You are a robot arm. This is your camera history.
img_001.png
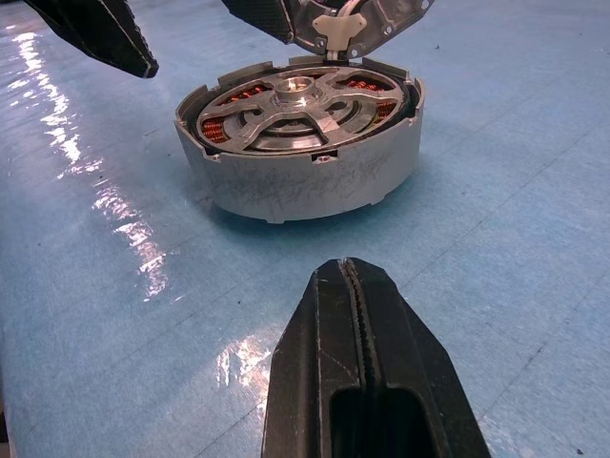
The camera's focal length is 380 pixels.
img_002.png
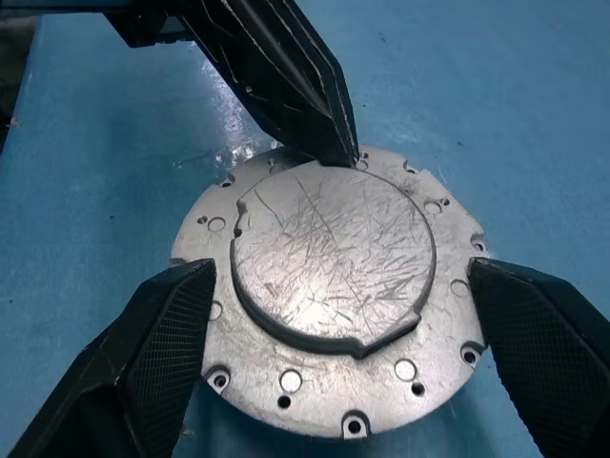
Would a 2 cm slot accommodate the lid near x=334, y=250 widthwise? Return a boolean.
false
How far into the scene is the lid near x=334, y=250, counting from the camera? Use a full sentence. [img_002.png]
The camera is separated from the lid near x=334, y=250 by 10.1 cm.
